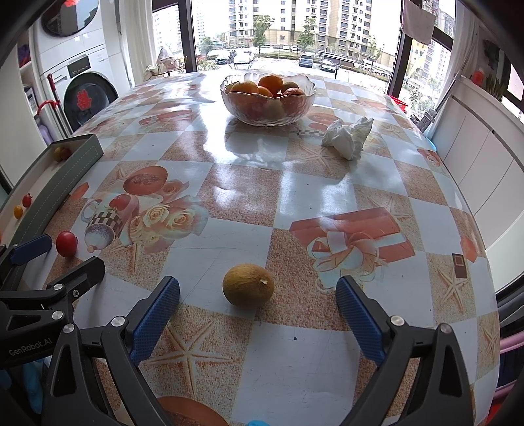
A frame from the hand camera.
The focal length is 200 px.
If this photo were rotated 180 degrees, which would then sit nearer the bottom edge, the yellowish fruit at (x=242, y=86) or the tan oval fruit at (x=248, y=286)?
the yellowish fruit

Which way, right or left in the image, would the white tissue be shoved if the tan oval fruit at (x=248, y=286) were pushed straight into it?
right

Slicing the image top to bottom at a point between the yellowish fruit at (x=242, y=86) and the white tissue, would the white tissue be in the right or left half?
right

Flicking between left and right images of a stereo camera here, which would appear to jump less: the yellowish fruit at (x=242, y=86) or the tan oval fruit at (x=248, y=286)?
the yellowish fruit

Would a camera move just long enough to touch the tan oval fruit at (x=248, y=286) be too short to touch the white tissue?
yes

